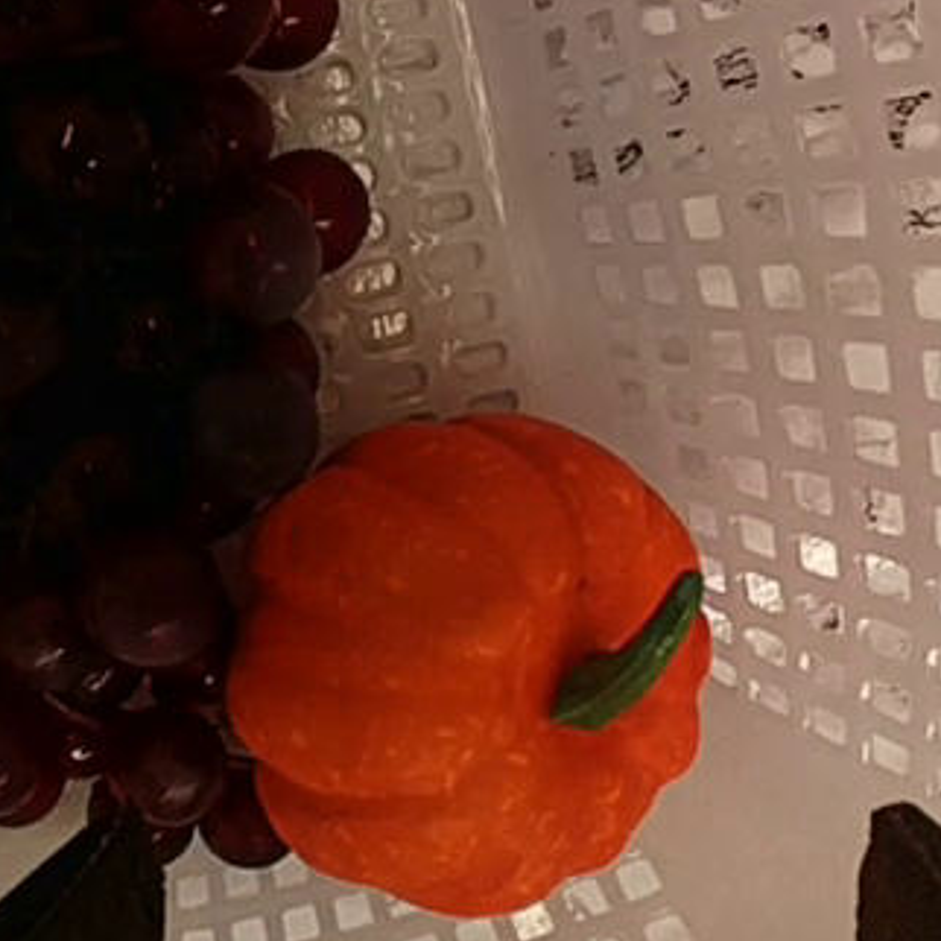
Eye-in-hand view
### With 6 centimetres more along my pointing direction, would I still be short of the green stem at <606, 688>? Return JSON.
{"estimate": false}

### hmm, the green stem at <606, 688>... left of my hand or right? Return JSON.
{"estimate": "right"}

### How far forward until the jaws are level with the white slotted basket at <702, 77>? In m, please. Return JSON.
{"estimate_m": 0.077}

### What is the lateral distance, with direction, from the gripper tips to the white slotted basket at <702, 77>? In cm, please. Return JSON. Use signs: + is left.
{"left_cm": -2.8}

